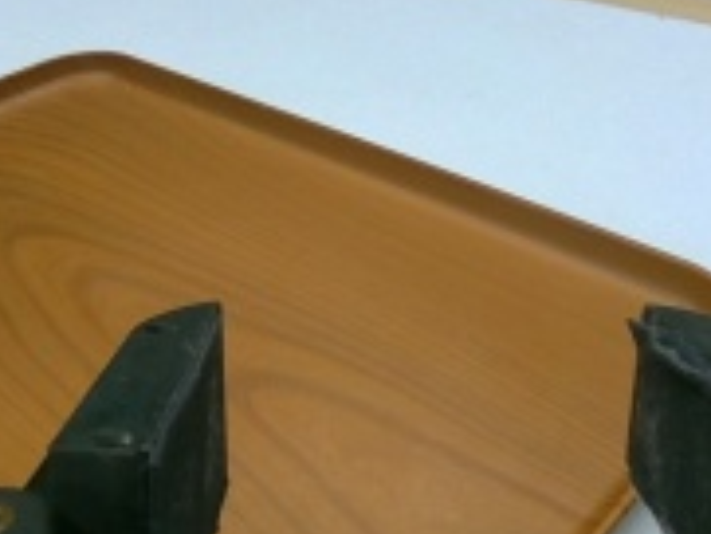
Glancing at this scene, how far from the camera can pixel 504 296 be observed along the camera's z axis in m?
0.284

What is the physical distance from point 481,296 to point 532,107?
0.151 metres

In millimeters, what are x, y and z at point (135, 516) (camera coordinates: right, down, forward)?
(-18, 21, 70)

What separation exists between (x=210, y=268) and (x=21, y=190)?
114 millimetres

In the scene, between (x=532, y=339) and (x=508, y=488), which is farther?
(x=532, y=339)

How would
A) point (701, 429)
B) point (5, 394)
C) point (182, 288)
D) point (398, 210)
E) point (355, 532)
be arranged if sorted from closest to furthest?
point (701, 429), point (355, 532), point (5, 394), point (182, 288), point (398, 210)

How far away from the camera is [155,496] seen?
0.232ft

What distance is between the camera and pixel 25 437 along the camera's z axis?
0.246m

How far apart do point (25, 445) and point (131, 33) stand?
1.118 feet

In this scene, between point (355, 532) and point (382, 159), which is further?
point (382, 159)

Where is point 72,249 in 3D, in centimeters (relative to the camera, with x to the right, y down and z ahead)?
(-10.8, -0.6, 32.7)

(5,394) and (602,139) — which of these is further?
(602,139)

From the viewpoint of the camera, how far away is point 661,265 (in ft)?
0.915

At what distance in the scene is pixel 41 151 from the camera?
0.397 meters

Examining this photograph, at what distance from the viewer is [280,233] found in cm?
32.5

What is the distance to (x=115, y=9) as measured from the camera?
55.8 cm

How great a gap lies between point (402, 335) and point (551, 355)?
0.047 metres

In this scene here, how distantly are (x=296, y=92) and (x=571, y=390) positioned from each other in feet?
0.804

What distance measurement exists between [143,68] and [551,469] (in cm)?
31.8

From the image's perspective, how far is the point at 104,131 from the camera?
0.408 m

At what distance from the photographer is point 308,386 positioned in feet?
0.837

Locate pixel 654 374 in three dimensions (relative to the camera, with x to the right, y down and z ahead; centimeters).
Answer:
(3.3, 1.2, 9.4)

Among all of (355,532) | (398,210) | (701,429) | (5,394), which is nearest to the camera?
(701,429)
